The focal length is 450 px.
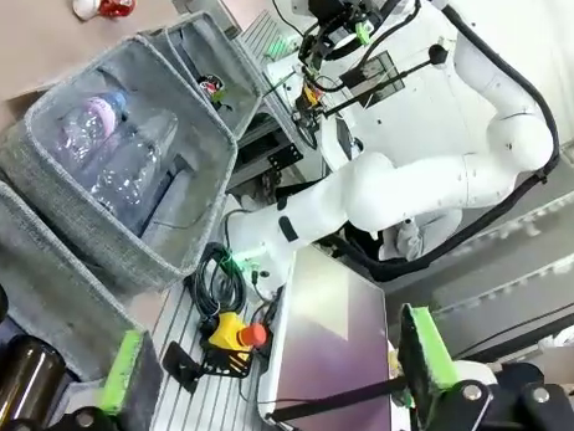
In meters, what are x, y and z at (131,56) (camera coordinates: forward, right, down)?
(0.560, -0.210, -0.217)

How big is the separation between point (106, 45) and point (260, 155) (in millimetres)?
1622

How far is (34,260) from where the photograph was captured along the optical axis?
32.8cm

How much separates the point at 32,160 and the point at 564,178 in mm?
3899

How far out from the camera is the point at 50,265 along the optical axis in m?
0.330

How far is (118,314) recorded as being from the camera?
1.174ft

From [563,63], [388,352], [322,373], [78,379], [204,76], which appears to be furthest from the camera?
[563,63]

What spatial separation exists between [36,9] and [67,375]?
0.471 metres

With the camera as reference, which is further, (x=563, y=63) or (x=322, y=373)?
(x=563, y=63)

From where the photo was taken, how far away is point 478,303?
10.348 ft

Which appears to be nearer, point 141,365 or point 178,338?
point 141,365

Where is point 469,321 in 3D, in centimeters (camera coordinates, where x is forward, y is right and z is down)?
(312.5, 136.5, 78.5)

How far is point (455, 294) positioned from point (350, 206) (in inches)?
108.61

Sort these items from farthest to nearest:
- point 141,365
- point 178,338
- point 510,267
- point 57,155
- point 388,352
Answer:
1. point 510,267
2. point 388,352
3. point 178,338
4. point 57,155
5. point 141,365

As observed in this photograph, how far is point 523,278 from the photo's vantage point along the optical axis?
305.8 centimetres

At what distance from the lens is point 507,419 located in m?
0.090

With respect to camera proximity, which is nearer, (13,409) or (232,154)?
(13,409)

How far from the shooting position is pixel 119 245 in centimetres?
38.8

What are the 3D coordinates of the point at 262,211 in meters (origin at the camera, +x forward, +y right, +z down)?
(0.979, -0.052, -0.008)

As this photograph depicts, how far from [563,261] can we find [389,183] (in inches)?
112.84

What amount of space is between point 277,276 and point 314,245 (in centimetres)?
31.4

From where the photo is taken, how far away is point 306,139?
2090 millimetres

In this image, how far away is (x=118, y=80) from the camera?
580mm
